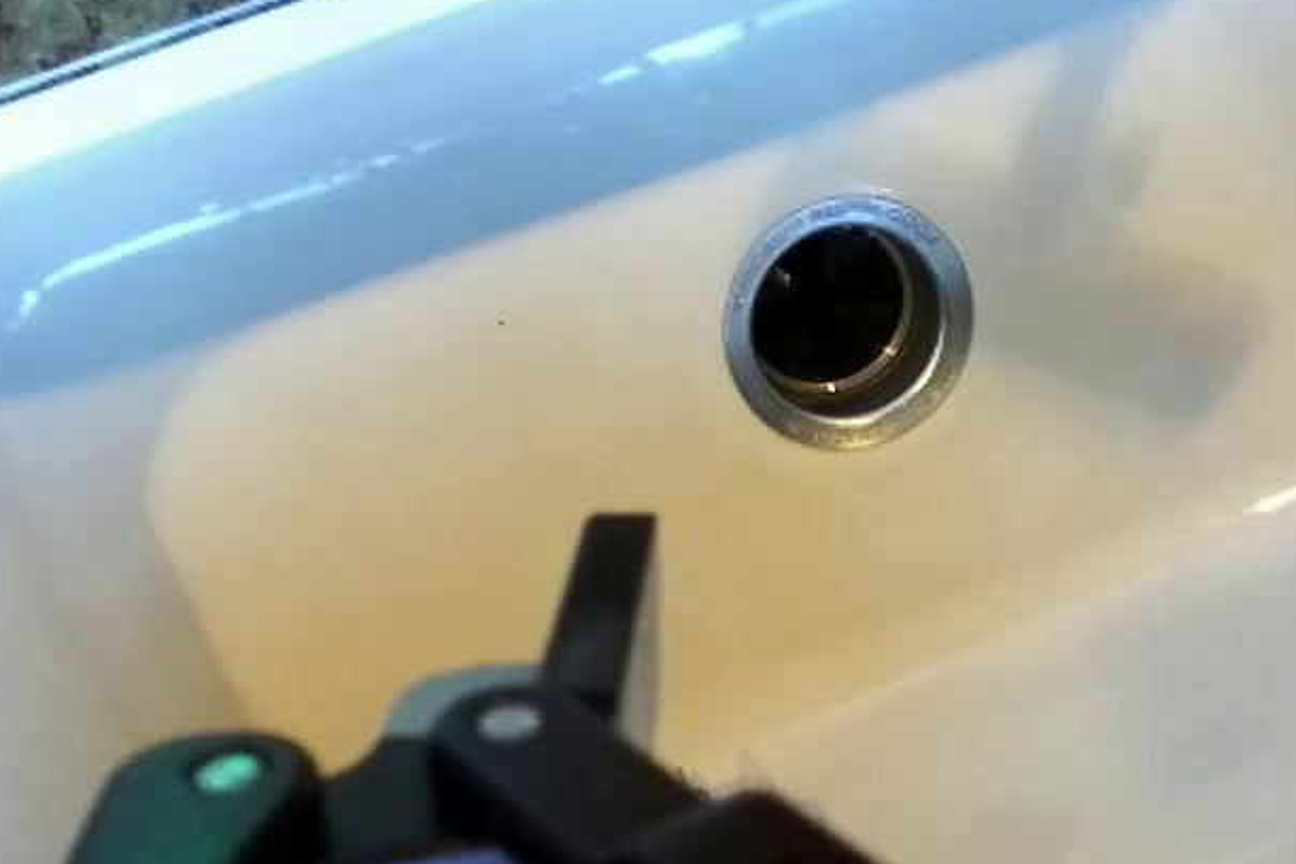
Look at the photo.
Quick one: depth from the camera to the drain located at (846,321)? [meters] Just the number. 0.695
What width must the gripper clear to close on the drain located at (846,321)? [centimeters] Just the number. 11.0
